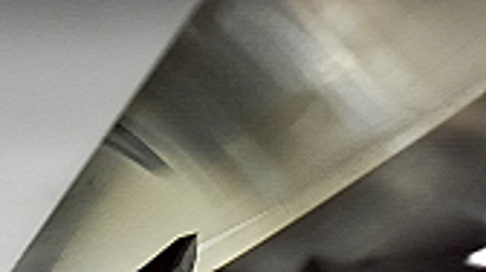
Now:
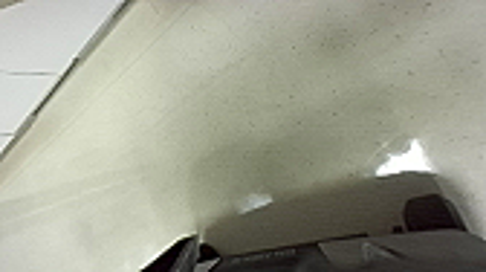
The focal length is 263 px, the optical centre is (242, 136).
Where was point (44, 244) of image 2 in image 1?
out of view
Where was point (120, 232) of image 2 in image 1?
out of view
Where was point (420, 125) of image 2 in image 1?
out of view
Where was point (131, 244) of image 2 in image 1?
out of view
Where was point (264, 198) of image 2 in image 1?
out of view
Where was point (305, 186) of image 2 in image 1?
out of view
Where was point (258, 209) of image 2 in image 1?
out of view
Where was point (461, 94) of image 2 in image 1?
out of view
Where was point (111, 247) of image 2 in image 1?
out of view
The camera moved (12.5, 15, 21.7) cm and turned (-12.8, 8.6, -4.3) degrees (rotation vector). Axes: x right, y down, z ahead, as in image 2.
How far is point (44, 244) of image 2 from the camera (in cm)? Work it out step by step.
In image 1: out of view, so can't triangulate
Depth ~ 136.0 cm
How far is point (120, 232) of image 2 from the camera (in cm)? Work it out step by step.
In image 1: out of view, so can't triangulate
Depth ~ 102.7 cm
